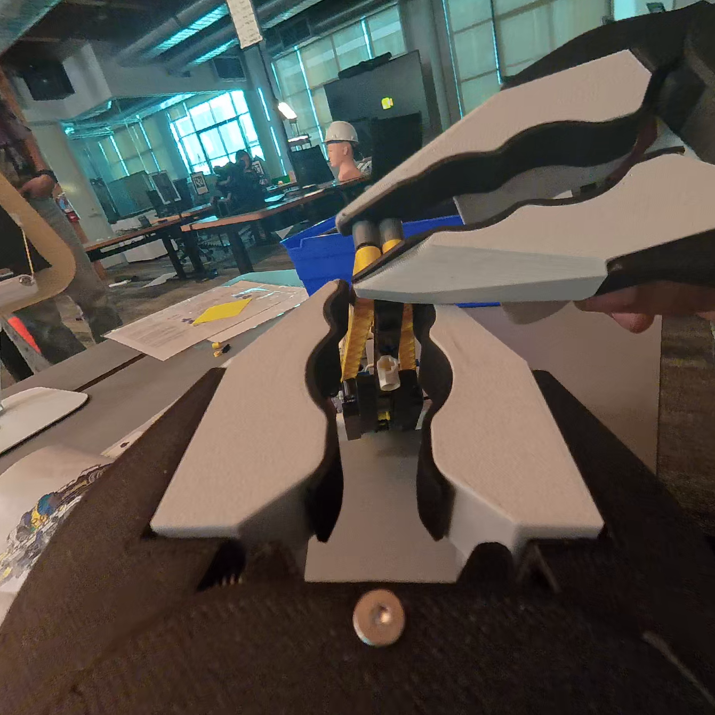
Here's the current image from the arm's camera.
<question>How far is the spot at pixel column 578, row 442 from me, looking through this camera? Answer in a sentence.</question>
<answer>The depth is 7.6 centimeters.</answer>
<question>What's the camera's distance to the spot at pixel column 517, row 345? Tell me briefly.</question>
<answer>34.6 centimeters from the camera.</answer>
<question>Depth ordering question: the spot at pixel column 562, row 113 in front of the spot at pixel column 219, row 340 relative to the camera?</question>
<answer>Yep</answer>
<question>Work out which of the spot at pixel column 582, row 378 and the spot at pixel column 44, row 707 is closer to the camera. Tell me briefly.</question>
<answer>Looks like the spot at pixel column 44, row 707.</answer>
